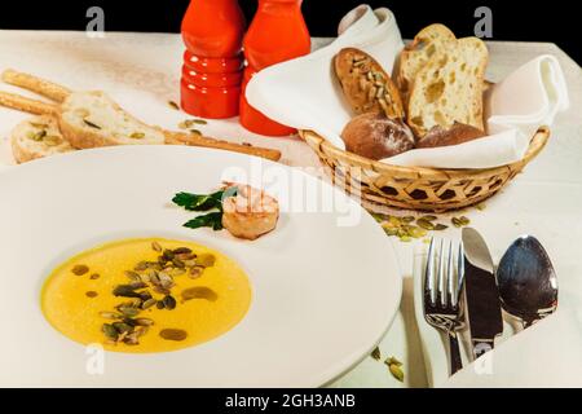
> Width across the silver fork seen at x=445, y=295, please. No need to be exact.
About 0.03 m, judging by the image.
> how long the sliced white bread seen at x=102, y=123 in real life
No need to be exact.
I'd guess 0.10 m.
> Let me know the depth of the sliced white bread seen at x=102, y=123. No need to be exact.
I'd say 1.17 m.
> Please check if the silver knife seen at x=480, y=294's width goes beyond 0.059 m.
Nope.
